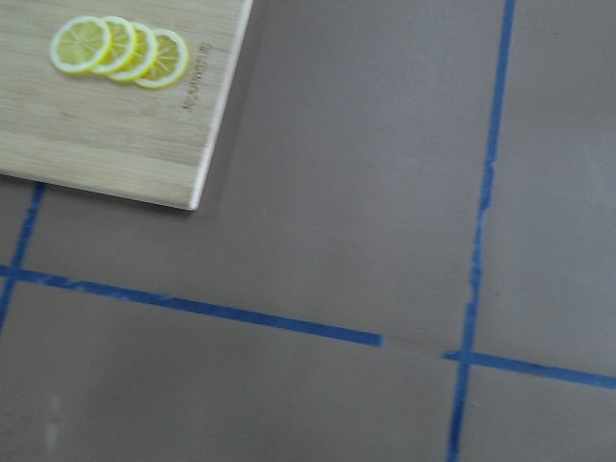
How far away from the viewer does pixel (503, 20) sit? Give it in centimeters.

43.9 cm.

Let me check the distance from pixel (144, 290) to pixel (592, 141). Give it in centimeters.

43.2 cm.

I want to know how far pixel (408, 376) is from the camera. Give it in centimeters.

37.6 cm.

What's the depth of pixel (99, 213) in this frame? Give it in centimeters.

38.9 cm.

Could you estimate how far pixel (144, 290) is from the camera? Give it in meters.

0.380 m.

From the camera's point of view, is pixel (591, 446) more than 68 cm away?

Nope.

